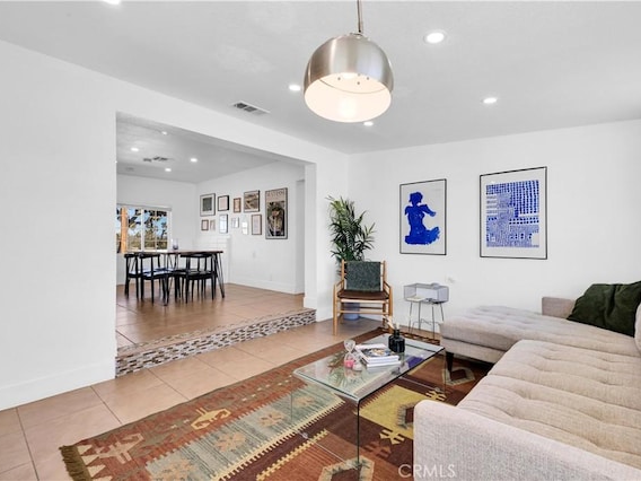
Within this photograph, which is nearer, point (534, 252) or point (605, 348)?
point (605, 348)

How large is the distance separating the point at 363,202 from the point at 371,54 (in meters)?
4.08

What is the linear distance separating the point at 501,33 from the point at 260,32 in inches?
60.3

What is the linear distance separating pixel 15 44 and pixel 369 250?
14.2 ft

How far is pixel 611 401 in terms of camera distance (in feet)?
5.35

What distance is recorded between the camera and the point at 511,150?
13.0ft

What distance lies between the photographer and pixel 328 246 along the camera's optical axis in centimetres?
509

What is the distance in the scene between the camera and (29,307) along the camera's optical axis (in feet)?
8.15

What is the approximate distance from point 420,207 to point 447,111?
5.11 feet

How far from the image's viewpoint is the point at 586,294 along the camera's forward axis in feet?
10.5

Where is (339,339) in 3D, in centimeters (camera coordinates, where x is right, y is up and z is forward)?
(23, -121, 403)

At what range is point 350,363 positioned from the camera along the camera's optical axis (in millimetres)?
2344

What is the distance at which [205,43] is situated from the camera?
2268 mm

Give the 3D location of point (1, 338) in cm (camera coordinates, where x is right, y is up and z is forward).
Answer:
(-226, -69, 237)

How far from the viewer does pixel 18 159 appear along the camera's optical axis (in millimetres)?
2426

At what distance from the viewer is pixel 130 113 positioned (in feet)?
9.58

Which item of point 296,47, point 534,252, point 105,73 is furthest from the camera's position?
point 534,252

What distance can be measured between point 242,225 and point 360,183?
11.1 feet

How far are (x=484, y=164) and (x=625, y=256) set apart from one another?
1752mm

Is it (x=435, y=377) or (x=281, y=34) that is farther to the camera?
(x=435, y=377)

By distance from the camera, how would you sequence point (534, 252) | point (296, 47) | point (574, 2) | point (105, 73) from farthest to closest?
1. point (534, 252)
2. point (105, 73)
3. point (296, 47)
4. point (574, 2)

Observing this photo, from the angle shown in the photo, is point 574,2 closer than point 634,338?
Yes

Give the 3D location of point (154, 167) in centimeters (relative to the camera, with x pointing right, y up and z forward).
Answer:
(-342, 150, 684)
